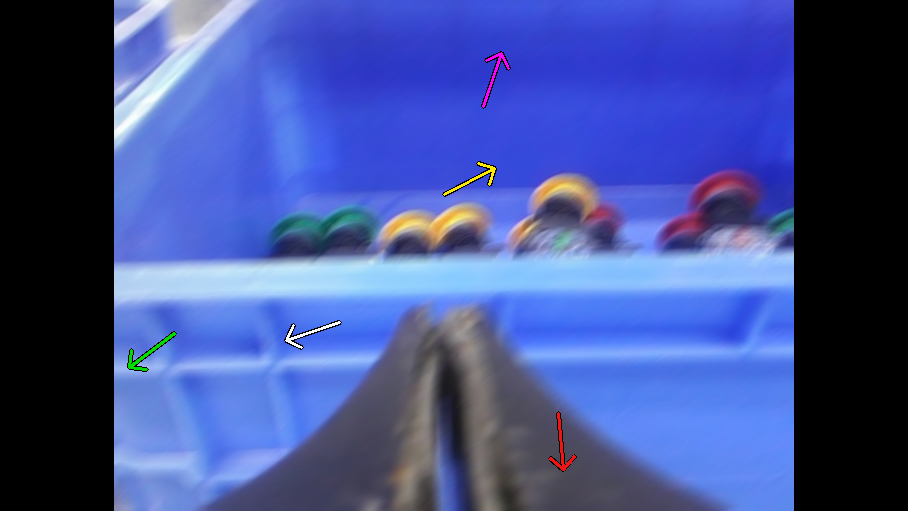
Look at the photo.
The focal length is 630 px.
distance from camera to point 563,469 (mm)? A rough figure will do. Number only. 66
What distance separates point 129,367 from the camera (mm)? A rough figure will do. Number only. 175
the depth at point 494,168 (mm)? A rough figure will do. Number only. 486
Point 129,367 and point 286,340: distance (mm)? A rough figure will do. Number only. 43
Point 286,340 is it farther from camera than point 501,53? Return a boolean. false
